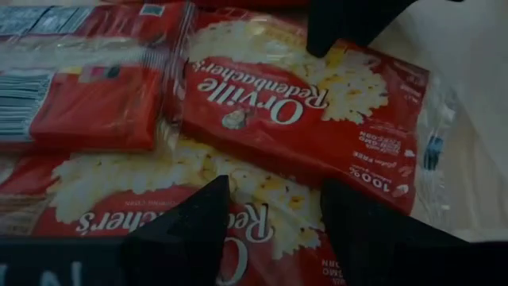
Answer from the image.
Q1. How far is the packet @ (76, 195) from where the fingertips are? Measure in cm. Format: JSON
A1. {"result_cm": 8.3}

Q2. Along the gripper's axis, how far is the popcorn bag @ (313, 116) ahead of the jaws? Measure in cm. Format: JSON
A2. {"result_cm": 1.4}

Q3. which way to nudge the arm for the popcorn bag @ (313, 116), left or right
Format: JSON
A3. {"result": "right"}

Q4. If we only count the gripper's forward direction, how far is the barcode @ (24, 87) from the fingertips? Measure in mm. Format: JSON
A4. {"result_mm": 21}

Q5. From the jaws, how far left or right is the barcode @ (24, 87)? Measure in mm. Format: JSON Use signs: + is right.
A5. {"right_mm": -115}

